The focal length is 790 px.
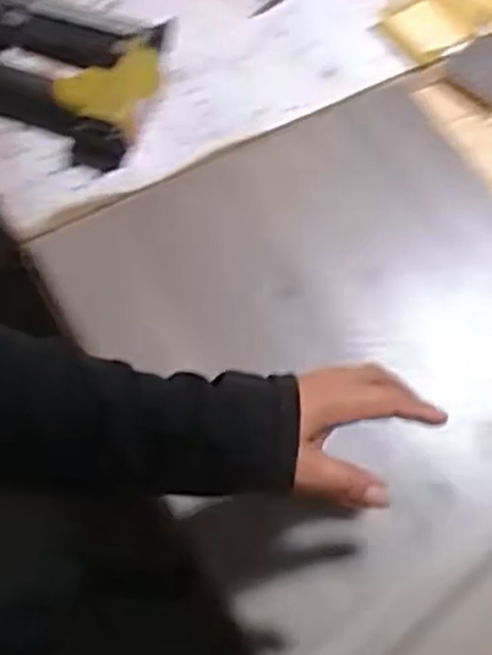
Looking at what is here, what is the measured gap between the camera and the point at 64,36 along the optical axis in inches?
28.07

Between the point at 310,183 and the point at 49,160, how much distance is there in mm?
222

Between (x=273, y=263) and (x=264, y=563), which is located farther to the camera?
(x=273, y=263)

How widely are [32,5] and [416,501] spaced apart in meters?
0.539

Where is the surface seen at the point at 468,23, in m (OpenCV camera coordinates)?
(0.215, -0.293, 0.760)

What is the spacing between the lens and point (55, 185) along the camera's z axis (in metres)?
0.672

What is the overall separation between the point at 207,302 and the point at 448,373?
0.651 ft

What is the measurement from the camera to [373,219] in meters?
0.662

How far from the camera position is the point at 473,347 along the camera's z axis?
2.009 feet

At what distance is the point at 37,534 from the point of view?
1.611 feet

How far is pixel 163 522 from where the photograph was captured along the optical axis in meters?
0.490

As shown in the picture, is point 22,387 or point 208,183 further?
point 208,183

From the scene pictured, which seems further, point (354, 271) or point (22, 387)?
point (354, 271)

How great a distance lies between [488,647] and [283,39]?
1.818 ft

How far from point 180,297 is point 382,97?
0.896 feet

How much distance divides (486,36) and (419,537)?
490 millimetres

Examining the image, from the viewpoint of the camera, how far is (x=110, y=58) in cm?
70.2

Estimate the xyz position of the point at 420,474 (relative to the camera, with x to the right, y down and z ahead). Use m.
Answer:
(0.128, 0.108, 0.569)

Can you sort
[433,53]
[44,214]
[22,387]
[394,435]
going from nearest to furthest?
[22,387], [394,435], [44,214], [433,53]

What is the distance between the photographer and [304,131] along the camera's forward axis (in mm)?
700

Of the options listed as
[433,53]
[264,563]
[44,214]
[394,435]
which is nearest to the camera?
[264,563]

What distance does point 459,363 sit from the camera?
0.608m

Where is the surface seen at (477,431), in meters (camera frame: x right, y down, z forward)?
(0.175, 0.079, 0.584)
